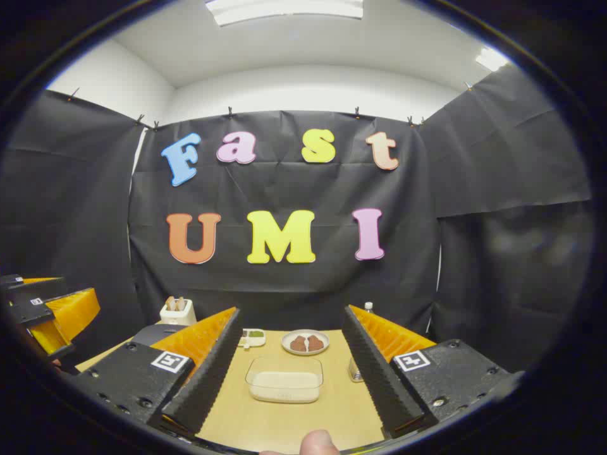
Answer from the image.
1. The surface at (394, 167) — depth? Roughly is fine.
The distance from the camera to the surface at (394, 167) comes out to 1161 millimeters.
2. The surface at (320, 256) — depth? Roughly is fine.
The distance from the camera to the surface at (320, 256) comes out to 1061 millimeters.
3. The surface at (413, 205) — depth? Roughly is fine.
The distance from the camera to the surface at (413, 205) comes out to 1119 millimeters.
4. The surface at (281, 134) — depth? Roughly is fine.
The distance from the camera to the surface at (281, 134) comes out to 1109 millimeters.
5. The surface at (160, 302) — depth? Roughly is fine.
The distance from the camera to the surface at (160, 302) comes out to 831 millimeters.
